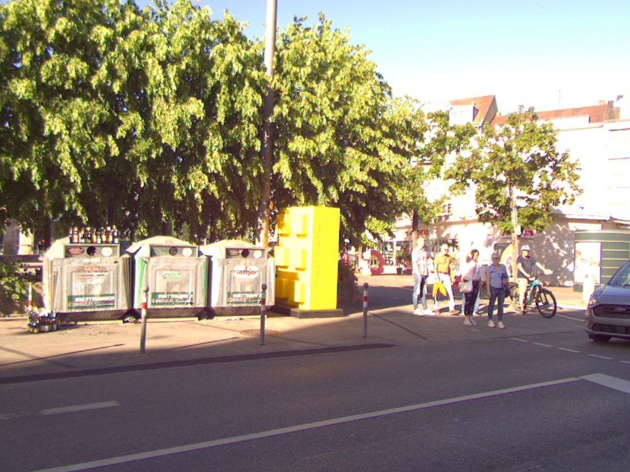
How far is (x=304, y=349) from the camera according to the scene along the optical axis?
897 centimetres

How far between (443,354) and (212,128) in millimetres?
6477

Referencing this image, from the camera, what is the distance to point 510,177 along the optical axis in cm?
2400

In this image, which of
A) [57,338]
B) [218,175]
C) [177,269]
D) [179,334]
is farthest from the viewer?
[218,175]

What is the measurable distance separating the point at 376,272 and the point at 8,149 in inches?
1261

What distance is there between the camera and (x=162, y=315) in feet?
35.2

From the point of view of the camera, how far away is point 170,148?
11143mm

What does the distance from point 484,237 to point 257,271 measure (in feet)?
78.8

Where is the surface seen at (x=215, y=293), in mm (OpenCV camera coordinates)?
(-2063, 1130, 11145)

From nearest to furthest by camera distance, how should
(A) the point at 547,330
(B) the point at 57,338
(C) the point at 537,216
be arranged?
(B) the point at 57,338 < (A) the point at 547,330 < (C) the point at 537,216

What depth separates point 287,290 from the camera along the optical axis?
1308 cm

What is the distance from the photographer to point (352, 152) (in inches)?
554

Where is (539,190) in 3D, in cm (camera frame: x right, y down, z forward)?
(959, -187, 2449)

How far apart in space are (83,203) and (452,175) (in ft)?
58.7

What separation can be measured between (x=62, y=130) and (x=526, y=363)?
28.9 ft

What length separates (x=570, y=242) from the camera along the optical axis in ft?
103

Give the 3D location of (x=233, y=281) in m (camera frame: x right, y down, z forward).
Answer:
(-1.72, 0.91, 11.33)

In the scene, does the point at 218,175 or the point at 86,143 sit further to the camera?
the point at 218,175

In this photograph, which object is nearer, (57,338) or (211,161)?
(57,338)

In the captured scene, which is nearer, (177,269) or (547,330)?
(177,269)

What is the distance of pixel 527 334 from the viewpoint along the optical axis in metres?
12.3

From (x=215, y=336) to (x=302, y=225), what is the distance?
3.60 m

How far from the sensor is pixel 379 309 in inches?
583
